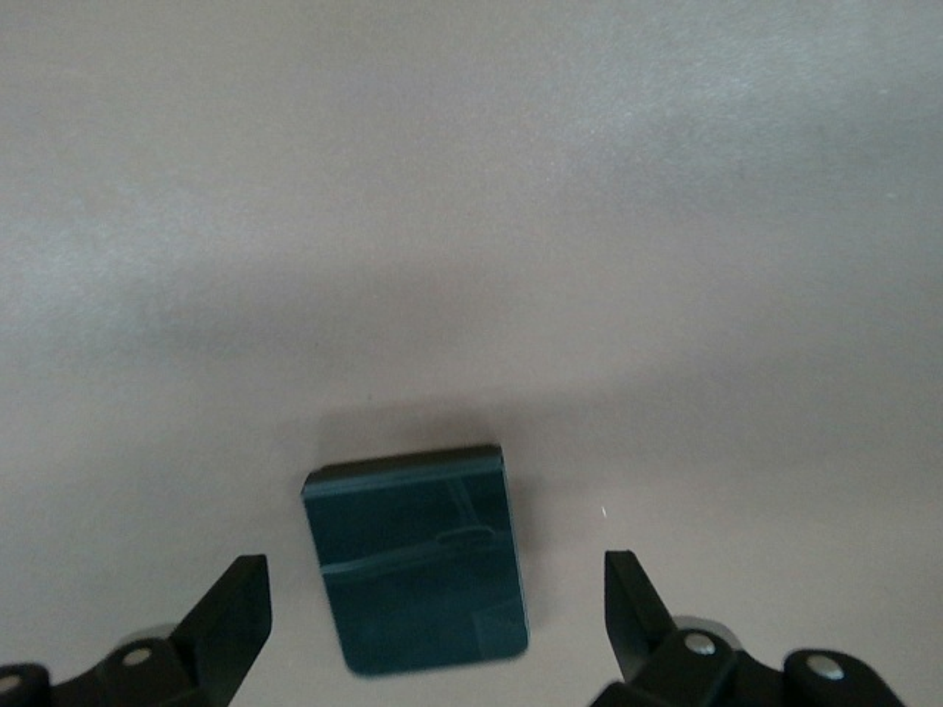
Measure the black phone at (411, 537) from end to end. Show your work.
Real size ≈ 8.2 cm
Edge pixels: (400, 456), (430, 669)
Size in pixels = √((430 - 400)² + (669 - 456)²) = 215 px
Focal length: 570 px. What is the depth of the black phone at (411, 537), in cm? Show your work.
Depth = focal length · real size / size in pixels = 570 · 8.2 / 215 = 21.7 cm
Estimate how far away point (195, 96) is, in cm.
17.9
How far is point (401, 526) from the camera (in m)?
0.197
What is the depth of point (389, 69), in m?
0.177
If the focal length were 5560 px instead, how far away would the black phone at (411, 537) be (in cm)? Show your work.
Depth = focal length · real size / size in pixels = 5560 · 8.2 / 215 = 212.1 cm
